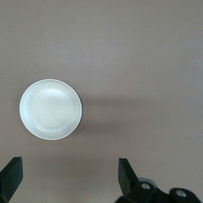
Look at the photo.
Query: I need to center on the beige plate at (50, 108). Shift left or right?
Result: left
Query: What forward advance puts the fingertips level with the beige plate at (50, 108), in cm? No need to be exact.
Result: 38
